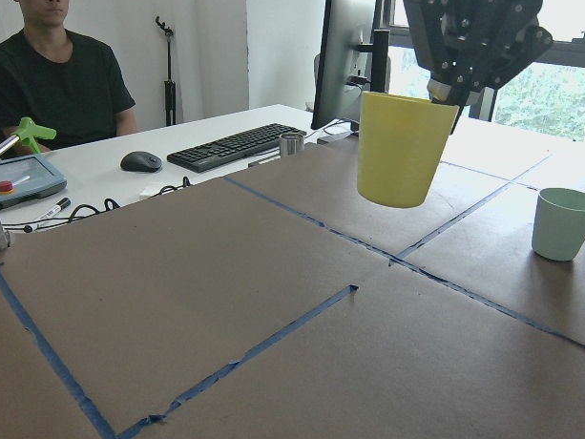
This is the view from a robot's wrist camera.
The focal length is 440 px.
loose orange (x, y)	Loose orange not visible
range offset the point at (23, 243) behind the point at (49, 304)	117mm
person position in the image	(57, 75)
camera-to-point at (234, 65) distance	2335mm
